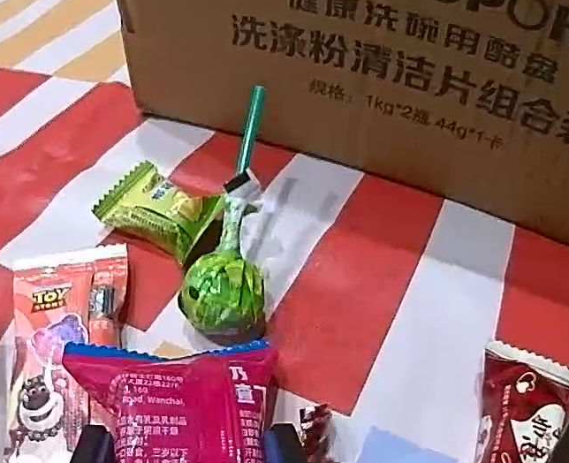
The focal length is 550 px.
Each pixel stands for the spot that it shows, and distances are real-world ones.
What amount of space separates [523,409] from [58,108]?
23.3 cm

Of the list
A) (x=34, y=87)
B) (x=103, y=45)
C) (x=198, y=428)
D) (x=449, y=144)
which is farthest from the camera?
(x=103, y=45)

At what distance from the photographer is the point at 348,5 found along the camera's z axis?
166 mm

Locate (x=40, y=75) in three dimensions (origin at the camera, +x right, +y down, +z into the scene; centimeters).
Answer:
(-12.9, -8.8, 26.8)

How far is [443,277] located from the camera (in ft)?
0.603

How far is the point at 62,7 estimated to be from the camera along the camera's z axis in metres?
0.336

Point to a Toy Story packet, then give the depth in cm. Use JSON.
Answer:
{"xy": [48, 382], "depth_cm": 13.5}

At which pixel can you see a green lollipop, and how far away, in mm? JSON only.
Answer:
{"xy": [224, 291], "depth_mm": 147}

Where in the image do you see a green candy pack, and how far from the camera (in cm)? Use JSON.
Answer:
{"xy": [157, 209], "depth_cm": 17.9}

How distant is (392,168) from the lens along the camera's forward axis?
21.0 centimetres

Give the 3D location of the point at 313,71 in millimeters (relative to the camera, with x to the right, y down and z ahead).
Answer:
(12, -58, 191)

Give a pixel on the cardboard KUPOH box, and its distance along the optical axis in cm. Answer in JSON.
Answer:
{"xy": [435, 37], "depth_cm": 16.3}

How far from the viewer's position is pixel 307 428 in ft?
0.447

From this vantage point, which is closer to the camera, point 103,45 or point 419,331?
point 419,331

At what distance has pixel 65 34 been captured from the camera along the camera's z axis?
0.304 m

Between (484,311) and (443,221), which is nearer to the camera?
(484,311)

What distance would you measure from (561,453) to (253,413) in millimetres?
78

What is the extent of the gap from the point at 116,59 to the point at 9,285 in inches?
6.19

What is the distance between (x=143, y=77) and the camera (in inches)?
8.74

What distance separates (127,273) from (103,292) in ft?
0.058

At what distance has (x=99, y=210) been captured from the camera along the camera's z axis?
0.186 metres
